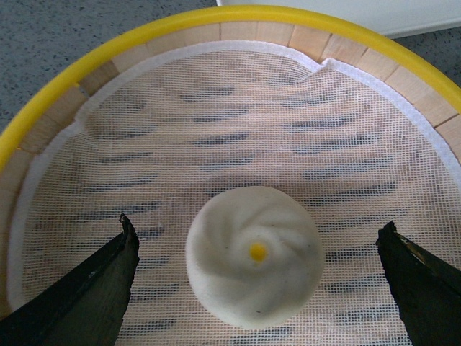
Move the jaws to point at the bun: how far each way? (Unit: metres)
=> Correction is 0.000 m to the left and 0.004 m down.
